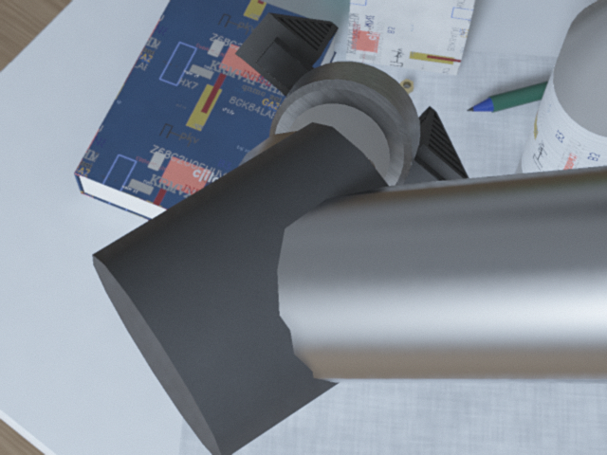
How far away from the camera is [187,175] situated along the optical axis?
0.854m

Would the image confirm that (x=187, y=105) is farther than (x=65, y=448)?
Yes

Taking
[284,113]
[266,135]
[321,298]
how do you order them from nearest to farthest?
[321,298] < [284,113] < [266,135]

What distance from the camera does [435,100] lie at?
3.012 ft

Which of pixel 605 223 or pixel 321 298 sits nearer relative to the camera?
pixel 605 223

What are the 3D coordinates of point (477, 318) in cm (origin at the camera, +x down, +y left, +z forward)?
(2.7, -5.1, 37.1)

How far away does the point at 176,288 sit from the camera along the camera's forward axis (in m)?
0.405

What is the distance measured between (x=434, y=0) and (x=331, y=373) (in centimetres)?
48.0

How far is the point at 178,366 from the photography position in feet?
1.309

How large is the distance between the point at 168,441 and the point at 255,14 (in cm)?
31.2

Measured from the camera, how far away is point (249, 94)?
881mm

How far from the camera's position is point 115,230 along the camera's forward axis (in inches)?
34.38

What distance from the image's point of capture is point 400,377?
1.327ft

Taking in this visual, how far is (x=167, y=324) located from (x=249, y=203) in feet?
0.168

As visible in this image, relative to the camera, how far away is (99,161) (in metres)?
0.858

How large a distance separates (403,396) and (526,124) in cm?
22.6

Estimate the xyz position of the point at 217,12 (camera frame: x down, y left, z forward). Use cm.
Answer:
(-15.6, 6.2, 90.8)
